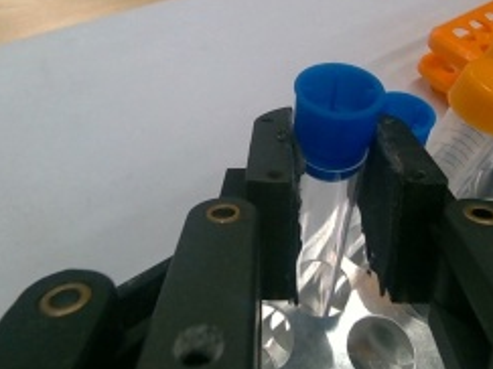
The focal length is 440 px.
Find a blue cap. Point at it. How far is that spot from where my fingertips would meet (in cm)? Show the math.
Where the fingertips would meet: pixel (317, 169), depth ≈ 11.4 cm
Blue cap: pixel (337, 90), depth ≈ 10.1 cm
Forward = object depth − fingertip depth = 10.1 − 11.4 = -1.3 cm
Right of the fingertips ≈ 0.4 cm
Down from the fingertips ≈ -1.9 cm
Distance = √(forward² + right² + down²) = √((-1.3)² + 0.4² + (-1.9)²) = 2.3 cm
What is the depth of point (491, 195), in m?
0.16
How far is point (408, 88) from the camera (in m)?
0.33
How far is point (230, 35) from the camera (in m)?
0.34
